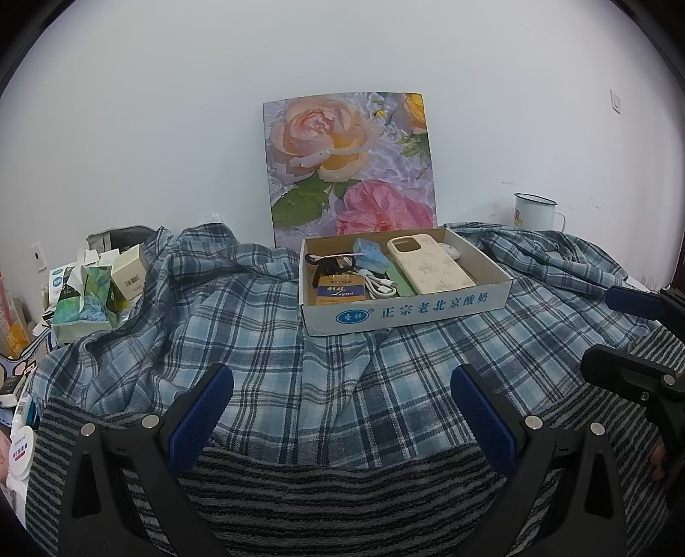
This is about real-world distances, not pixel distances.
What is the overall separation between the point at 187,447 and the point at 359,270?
0.30 metres

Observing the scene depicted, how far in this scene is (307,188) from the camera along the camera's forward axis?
1.416 ft

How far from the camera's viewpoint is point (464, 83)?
0.40 metres

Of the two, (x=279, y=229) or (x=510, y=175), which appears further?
(x=510, y=175)

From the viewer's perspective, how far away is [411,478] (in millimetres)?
119

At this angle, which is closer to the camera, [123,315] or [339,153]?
[123,315]

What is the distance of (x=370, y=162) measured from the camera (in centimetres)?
42.4

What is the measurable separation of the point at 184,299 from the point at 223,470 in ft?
0.92

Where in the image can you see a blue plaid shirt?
(300, 364)

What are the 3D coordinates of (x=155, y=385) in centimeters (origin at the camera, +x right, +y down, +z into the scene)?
(-17.8, 9.1, 19.1)

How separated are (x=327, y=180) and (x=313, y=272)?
180 mm

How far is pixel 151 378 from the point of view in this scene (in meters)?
0.20

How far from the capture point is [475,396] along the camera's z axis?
8.5 cm

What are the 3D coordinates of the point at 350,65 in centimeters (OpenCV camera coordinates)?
(1.6, -42.8, 36.9)

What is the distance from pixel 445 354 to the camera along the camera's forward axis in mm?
230

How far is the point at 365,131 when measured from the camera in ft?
1.33

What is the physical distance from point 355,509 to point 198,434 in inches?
3.59

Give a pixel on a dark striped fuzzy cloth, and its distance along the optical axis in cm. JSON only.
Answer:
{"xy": [326, 497], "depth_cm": 10.8}

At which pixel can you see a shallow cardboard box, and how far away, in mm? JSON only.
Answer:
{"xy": [411, 309], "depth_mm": 256}

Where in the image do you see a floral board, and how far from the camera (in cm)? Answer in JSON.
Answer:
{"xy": [349, 165], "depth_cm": 42.3}
